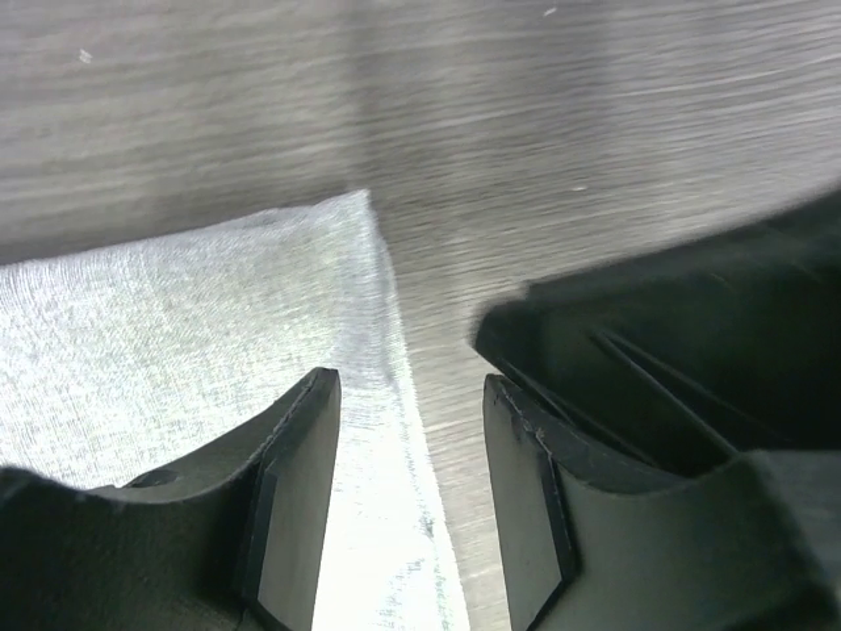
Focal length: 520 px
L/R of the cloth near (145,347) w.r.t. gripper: Left
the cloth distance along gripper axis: 3 centimeters
